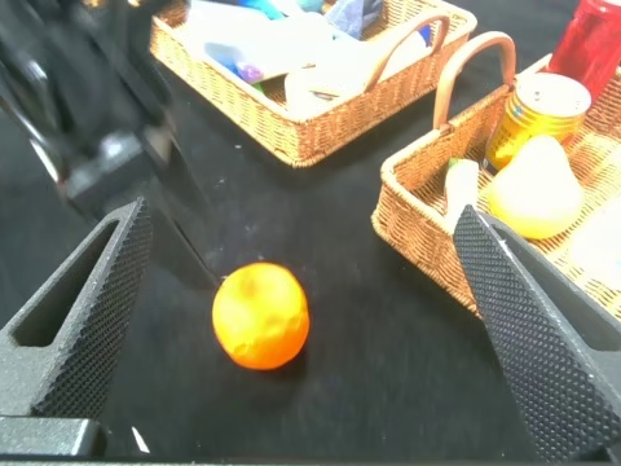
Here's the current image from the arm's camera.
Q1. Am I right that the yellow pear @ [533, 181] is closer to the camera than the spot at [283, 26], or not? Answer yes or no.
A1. yes

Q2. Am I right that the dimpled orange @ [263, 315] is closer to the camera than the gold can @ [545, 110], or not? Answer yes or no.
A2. yes

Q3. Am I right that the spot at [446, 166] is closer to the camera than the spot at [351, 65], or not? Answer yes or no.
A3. yes

